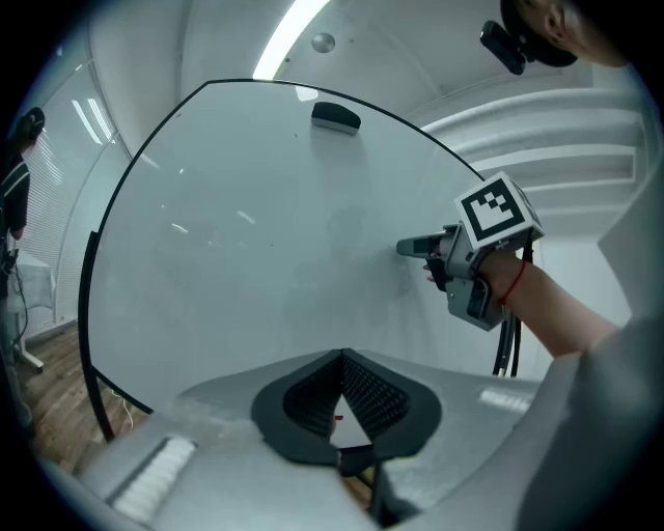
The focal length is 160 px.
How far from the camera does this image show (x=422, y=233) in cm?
31.5

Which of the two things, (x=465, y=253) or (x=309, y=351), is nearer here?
(x=465, y=253)

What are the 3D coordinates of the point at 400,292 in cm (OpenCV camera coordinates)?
(12.3, 4.9, 28.0)

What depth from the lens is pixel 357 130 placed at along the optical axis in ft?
0.981

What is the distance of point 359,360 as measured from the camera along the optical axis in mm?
89

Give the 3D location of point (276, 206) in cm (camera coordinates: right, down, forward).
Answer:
(-10.0, -10.1, 24.4)

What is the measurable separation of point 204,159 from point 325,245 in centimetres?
30.4

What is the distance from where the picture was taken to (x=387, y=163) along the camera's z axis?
0.323 meters

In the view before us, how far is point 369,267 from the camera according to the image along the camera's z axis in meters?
0.271

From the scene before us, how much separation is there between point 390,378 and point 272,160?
354 millimetres

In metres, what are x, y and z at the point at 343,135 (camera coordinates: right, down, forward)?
(0.019, -0.312, 0.306)

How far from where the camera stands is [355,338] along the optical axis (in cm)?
24.6

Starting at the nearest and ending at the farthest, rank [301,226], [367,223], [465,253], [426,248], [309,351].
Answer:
[465,253], [426,248], [309,351], [301,226], [367,223]

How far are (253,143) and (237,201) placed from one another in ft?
0.471

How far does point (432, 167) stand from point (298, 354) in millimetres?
567

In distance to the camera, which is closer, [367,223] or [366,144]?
[367,223]

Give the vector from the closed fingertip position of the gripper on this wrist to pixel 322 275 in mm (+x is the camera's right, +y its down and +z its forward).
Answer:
(-30, -40, 138)

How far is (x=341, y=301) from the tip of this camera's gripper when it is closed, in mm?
140

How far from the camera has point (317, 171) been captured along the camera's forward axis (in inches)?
10.77

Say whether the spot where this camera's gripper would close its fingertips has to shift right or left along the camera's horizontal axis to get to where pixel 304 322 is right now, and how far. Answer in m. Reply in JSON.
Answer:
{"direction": "left", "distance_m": 0.056}

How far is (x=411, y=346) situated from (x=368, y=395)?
0.252m

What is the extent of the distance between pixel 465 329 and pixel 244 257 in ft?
1.684

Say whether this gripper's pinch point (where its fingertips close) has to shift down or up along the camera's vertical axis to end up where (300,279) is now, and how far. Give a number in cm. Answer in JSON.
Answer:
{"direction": "up", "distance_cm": 3.4}

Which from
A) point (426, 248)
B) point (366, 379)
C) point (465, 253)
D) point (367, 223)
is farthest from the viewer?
point (367, 223)

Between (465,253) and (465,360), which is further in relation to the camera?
(465,360)

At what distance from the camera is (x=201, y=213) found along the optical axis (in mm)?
210

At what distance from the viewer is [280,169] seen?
25.5 centimetres
